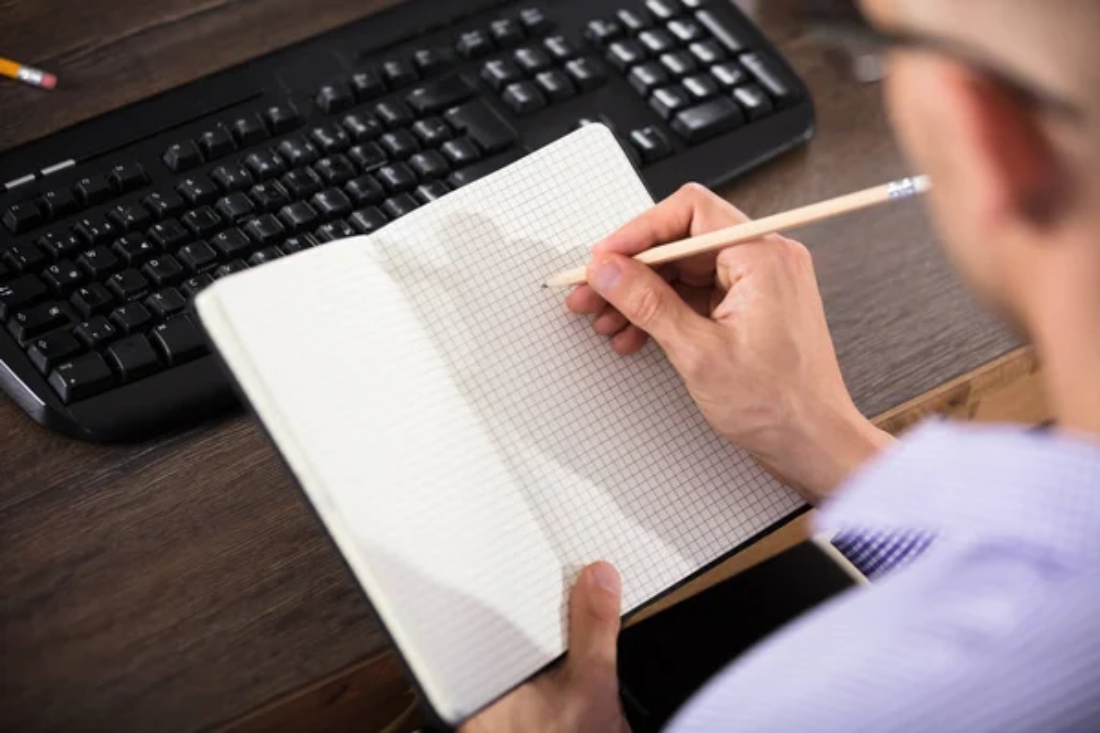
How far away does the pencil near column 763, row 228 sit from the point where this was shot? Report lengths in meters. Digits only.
0.889
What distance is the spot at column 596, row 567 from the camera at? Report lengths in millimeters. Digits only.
870
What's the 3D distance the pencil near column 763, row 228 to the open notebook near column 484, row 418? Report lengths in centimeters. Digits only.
14.0
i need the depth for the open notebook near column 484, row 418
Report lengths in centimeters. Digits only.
88.5
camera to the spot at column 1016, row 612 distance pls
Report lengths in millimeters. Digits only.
719
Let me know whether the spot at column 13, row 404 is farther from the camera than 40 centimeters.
yep
